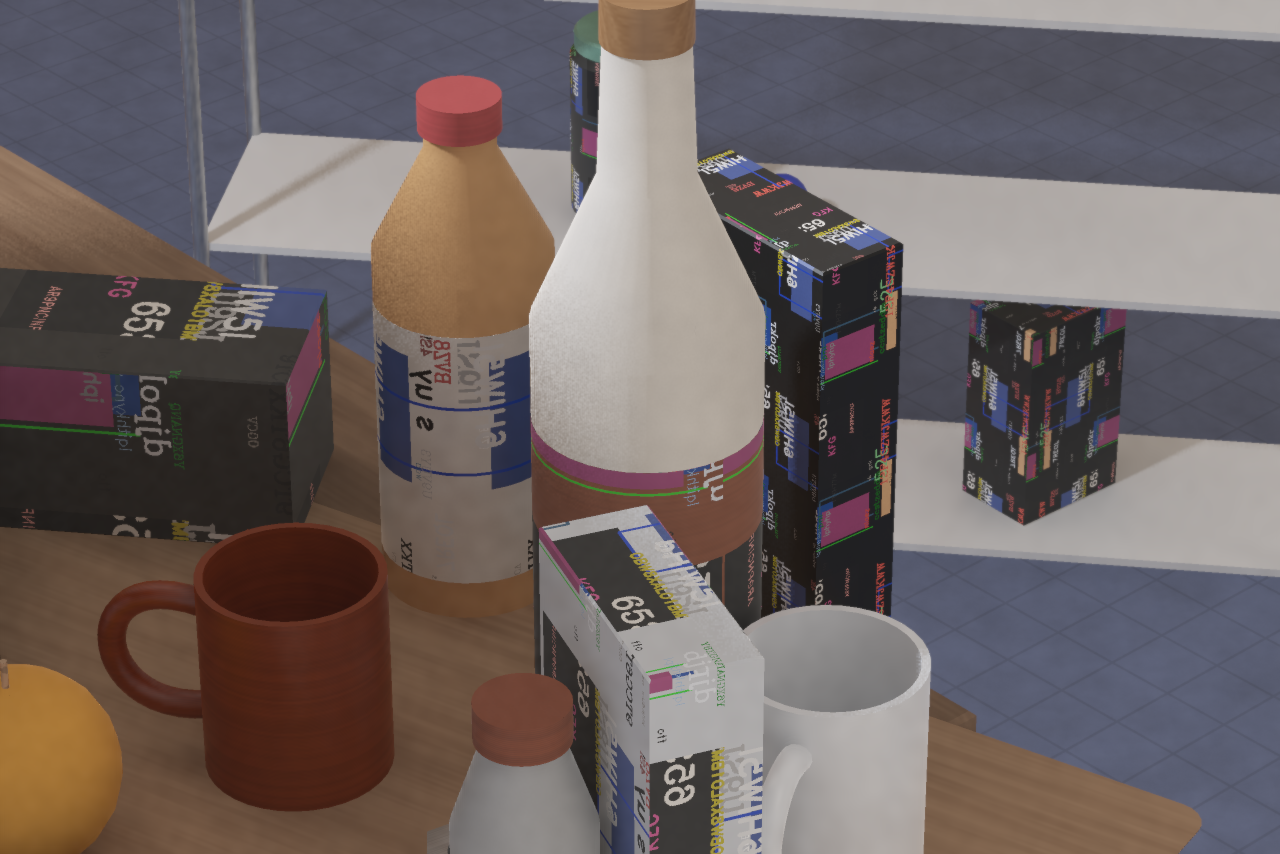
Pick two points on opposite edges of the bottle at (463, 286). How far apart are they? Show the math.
Physical size: about 20.3 cm
Edges: (463, 76), (463, 617)
Apparent size = 617 - 76 = 541 px
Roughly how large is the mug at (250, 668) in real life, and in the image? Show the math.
Physical size: about 10.1 cm
Edges: (109, 674), (390, 663)
Apparent size = sqrt((390 - 109)^2 + (674 - 663)^2) = 281 px
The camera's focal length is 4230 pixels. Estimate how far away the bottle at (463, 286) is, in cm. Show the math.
Distance = focal length * physical size / apparent size = 4230 * 20.3 / 541 = 158.7 cm
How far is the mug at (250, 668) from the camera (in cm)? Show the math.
Distance = focal length * physical size / apparent size = 4230 * 10.1 / 281 = 152.0 cm
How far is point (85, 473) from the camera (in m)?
1.585
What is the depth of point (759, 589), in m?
1.404
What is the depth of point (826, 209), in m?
1.422
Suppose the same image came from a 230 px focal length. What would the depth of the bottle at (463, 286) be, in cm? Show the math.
Distance = focal length * physical size / apparent size = 230 * 20.3 / 541 = 8.6 cm
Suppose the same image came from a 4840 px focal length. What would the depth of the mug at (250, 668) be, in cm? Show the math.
Distance = focal length * physical size / apparent size = 4840 * 10.1 / 281 = 174.0 cm
